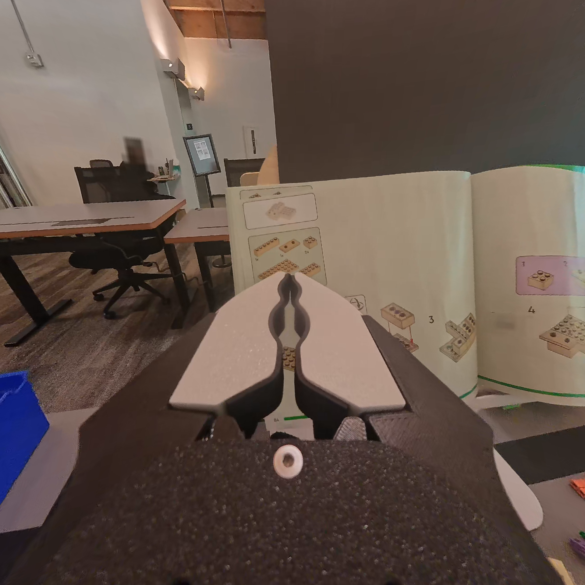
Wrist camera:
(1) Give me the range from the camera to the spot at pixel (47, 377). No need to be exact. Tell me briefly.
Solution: Estimated at 1.37 metres.
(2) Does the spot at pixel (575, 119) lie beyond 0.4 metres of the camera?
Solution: No.
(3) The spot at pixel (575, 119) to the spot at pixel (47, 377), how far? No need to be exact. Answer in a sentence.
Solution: That's roughly 2.08 metres.
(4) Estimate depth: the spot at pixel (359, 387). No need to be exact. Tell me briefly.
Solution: About 0.07 metres.
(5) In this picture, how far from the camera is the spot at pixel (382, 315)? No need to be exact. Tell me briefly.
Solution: About 0.18 metres from the camera.
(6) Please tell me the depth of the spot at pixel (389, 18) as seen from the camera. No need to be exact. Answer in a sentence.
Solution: It's roughly 0.19 metres from the lens.
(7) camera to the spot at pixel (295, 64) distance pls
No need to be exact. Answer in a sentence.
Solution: The depth is 0.18 metres.
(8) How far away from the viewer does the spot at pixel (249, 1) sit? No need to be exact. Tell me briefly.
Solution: Approximately 4.22 metres.
